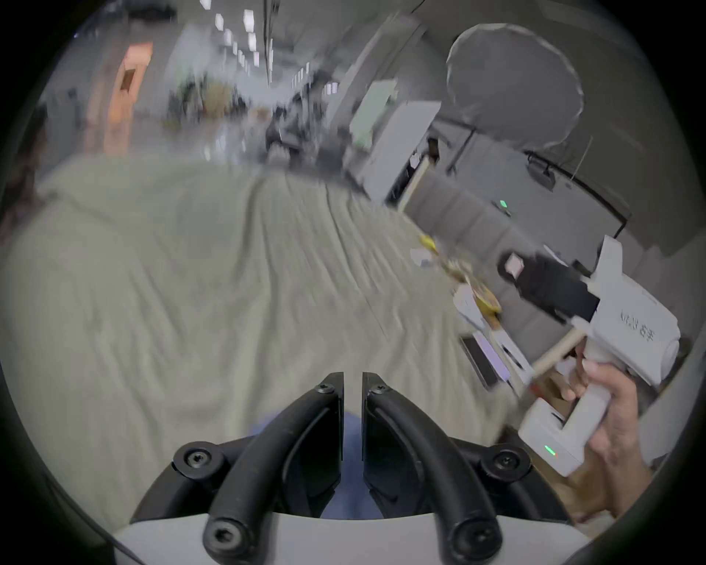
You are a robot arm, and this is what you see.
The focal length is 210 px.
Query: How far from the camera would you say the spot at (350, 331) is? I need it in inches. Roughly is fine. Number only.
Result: 15
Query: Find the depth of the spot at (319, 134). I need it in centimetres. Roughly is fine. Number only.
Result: 329
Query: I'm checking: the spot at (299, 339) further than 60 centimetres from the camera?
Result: no
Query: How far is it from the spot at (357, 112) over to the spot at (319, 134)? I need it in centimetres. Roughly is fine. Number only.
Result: 103
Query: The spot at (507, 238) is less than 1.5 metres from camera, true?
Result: yes
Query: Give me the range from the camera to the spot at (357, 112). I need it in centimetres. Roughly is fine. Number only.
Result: 339
